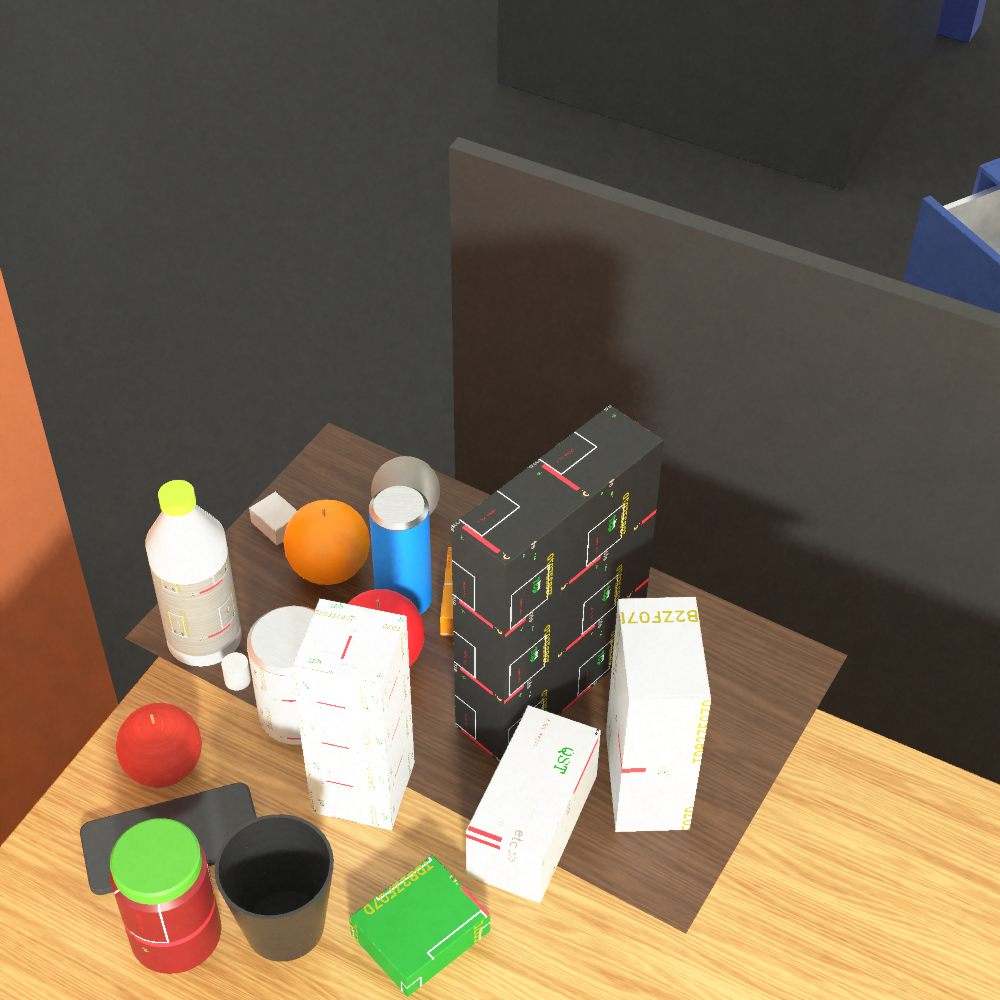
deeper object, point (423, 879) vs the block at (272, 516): The block at (272, 516).
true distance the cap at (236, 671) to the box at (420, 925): 0.30 meters.
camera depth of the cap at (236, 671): 1.52 meters.
